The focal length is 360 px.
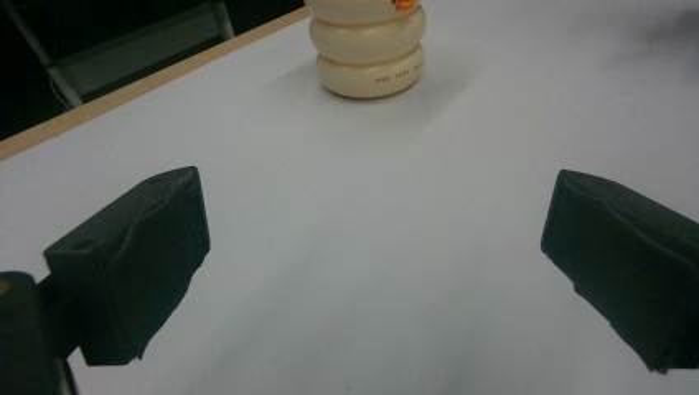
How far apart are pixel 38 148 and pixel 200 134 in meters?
0.158

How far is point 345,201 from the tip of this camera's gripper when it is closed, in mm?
123

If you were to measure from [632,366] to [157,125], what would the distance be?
380 millimetres

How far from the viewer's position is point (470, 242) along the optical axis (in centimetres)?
20.0

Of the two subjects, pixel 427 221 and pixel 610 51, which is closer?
pixel 427 221

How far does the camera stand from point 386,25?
28.1cm

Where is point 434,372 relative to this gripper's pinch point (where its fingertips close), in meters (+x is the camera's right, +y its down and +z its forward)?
(0.026, 0.073, 0.040)

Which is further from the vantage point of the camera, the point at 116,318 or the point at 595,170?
the point at 595,170

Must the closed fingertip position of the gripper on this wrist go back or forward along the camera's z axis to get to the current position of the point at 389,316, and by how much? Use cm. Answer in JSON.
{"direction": "forward", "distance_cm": 6.1}

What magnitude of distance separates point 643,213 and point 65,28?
1.891m

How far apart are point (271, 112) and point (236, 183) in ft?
0.323

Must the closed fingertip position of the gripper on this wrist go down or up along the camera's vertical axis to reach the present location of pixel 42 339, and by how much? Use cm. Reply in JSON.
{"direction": "down", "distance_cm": 1.7}

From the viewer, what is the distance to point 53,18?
1346mm

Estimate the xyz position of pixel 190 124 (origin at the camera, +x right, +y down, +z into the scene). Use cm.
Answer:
(-14.8, -6.8, 33.2)

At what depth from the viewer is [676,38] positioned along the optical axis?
357 millimetres

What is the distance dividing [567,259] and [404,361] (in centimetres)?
9.8

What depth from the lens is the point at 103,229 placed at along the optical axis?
0.204 feet

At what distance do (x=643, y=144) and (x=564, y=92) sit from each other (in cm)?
8.1

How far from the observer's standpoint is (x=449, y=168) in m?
0.248

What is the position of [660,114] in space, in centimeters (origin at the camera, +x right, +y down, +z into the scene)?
(23.5, -6.3, 26.9)

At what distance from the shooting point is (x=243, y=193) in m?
0.251

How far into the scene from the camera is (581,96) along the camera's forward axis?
0.297 m

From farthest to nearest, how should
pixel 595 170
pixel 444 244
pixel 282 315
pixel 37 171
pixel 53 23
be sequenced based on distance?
pixel 53 23 → pixel 37 171 → pixel 595 170 → pixel 444 244 → pixel 282 315

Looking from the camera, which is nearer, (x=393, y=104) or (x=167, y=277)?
(x=167, y=277)

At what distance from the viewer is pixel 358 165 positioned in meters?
0.260

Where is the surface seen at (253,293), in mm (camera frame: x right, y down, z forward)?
(-52, 51, 191)

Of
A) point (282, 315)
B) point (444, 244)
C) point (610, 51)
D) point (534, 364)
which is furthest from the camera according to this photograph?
point (610, 51)
